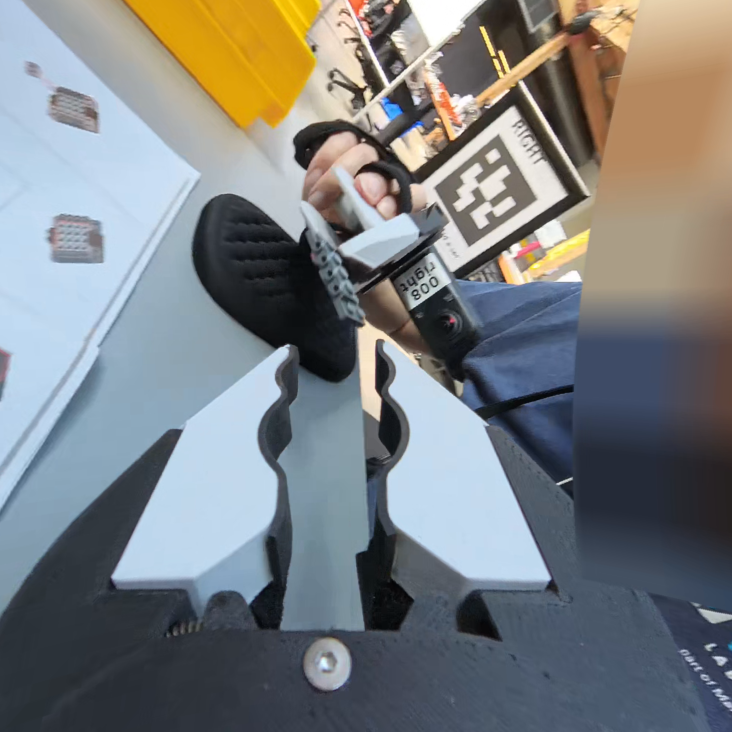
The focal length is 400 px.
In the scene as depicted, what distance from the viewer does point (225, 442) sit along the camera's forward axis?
0.088 metres

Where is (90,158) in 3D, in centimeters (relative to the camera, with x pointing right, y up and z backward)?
(-17.2, 12.8, -24.4)

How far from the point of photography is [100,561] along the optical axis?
2.44 inches

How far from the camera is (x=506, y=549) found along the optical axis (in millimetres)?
68

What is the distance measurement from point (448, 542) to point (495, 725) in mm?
26

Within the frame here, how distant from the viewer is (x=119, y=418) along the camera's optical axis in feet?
0.633

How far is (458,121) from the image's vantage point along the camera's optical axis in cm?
421.1

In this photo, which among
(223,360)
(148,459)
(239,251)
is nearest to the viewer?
(148,459)

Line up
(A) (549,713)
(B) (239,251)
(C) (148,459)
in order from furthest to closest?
1. (B) (239,251)
2. (C) (148,459)
3. (A) (549,713)

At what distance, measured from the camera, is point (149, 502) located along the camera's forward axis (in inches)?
2.85

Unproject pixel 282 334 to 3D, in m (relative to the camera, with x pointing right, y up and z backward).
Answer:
(-0.068, 0.024, -0.316)

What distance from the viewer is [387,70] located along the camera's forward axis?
377.1 centimetres

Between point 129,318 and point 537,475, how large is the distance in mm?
225

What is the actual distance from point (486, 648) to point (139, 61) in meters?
0.446

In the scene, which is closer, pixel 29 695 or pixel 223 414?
pixel 29 695

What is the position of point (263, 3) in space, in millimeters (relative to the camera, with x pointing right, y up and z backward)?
(-88, 303, -347)

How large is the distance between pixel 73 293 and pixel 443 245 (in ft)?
2.638

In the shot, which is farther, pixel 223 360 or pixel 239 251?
pixel 239 251

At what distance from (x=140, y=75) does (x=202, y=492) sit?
388mm

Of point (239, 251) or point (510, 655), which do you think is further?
point (239, 251)

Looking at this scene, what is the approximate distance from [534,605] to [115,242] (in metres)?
0.269

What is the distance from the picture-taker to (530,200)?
0.817 metres

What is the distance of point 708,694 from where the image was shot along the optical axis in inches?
9.08
